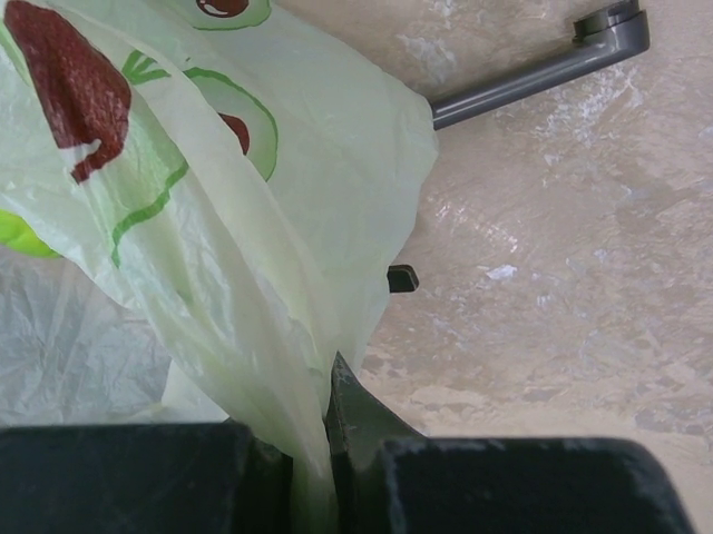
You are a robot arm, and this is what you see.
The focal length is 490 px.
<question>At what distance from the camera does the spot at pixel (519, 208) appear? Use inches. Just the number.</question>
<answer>10.6</answer>
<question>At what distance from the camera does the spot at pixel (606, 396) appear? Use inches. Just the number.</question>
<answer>12.5</answer>
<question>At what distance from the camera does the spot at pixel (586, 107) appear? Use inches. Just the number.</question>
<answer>9.4</answer>
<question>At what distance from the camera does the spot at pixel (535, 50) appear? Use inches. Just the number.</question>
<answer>9.1</answer>
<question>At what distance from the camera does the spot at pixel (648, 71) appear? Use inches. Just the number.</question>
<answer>8.9</answer>
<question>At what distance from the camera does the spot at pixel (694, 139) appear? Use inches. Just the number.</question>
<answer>9.3</answer>
